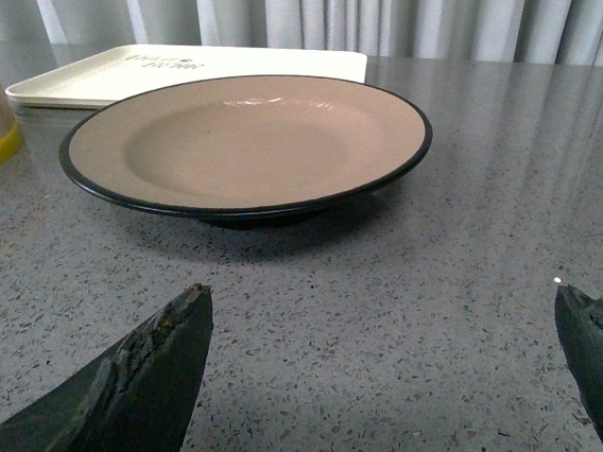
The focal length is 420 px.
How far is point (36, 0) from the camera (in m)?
0.72
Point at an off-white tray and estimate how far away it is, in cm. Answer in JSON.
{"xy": [121, 72], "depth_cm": 57.4}
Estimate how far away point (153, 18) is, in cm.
68.9
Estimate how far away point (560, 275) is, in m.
0.22
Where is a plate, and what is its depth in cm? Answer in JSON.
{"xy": [262, 146], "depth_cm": 30.7}
